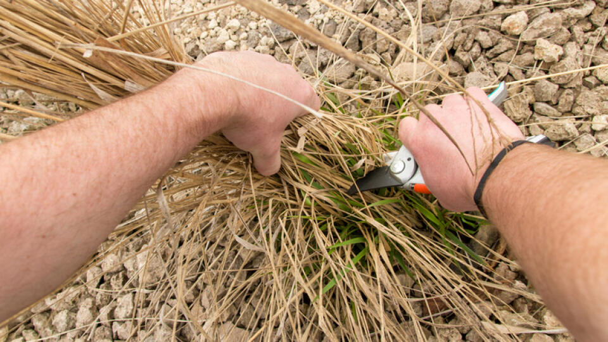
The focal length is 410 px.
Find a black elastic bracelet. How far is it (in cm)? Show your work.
Location: (489, 172)
Edge pixels: (475, 203), (518, 140)
Apparent size = √((518 - 475)² + (203 - 140)²) = 76 px
True size ≈ 6.3 cm
Distance from the camera = focal length · true size / apparent size = 410 · 6.3 / 76 = 34.0 cm
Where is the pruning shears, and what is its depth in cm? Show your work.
Location: (409, 167)
Edge pixels: (348, 194), (542, 135)
Apparent size = √((542 - 348)² + (194 - 135)²) = 203 px
True size ≈ 20.9 cm
Distance from the camera = focal length · true size / apparent size = 410 · 20.9 / 203 = 42.2 cm
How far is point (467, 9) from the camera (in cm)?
58.1
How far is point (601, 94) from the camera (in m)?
0.526
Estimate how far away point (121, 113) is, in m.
0.309
